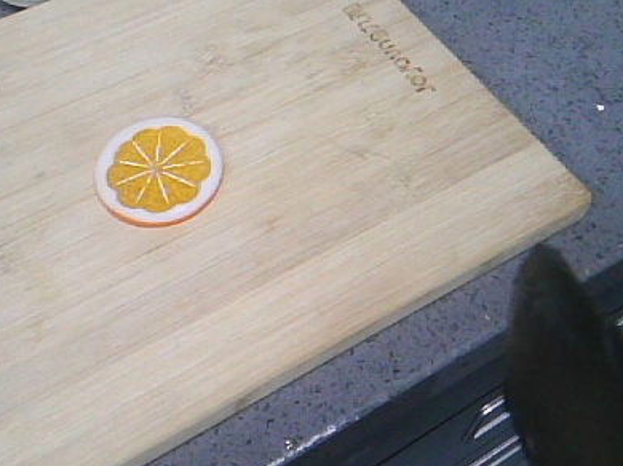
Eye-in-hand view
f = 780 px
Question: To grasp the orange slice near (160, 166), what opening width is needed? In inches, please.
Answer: 2.2 in

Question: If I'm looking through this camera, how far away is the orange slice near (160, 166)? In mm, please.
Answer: 351 mm

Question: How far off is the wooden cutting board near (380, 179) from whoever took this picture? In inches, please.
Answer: 13.7 in

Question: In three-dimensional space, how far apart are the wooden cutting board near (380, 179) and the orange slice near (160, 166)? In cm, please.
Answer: 9.9 cm

